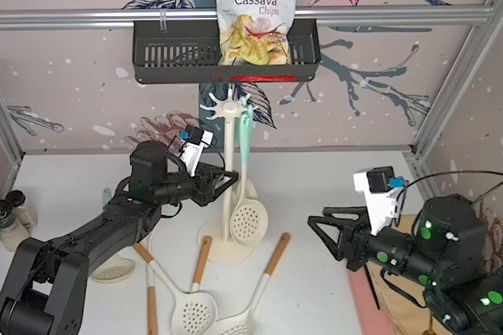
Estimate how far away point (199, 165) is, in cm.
79.6
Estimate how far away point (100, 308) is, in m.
0.926
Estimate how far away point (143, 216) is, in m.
0.699
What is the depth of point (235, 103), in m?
0.746
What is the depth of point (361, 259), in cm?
61.1
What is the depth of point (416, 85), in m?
1.145
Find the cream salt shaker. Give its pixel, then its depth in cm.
(26, 218), 102.7 cm
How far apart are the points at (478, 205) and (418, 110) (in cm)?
32.7
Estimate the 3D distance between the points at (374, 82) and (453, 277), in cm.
75.7
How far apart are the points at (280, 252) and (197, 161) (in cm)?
35.0
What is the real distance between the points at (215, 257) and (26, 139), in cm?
67.3
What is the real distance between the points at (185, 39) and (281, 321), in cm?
65.7
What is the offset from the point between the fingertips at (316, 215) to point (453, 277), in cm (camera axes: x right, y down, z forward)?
12.2, 6.4, -16.7
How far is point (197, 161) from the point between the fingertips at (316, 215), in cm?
24.2
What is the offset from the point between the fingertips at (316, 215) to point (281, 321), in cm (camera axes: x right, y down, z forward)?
-1.2, 24.4, 22.3
